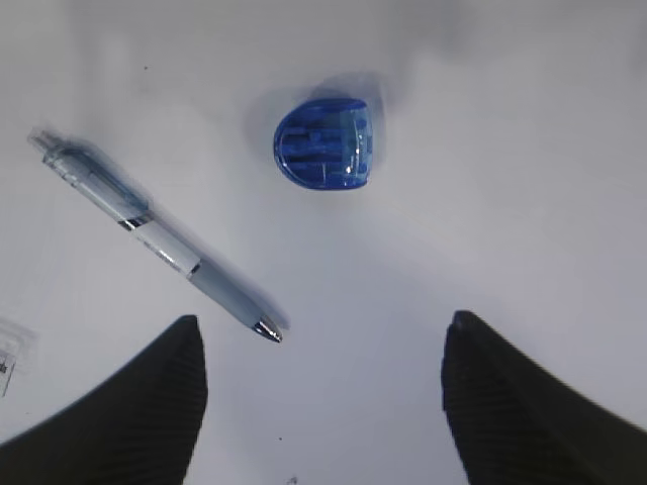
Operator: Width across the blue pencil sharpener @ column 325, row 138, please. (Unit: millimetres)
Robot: 39 millimetres
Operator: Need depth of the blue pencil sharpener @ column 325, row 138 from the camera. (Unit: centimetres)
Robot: 20.1 centimetres
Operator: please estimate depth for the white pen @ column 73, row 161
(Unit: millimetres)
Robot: 226 millimetres
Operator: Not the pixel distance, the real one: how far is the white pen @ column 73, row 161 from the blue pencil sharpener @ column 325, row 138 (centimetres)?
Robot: 11.7 centimetres
